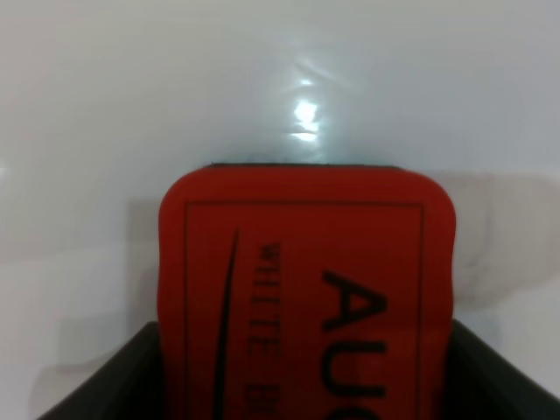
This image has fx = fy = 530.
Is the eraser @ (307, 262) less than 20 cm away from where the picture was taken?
Yes
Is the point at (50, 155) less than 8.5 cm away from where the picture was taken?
No
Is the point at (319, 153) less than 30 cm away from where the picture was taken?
Yes
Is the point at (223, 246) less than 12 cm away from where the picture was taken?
Yes
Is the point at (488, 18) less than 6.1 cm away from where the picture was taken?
No
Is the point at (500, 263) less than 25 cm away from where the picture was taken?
Yes
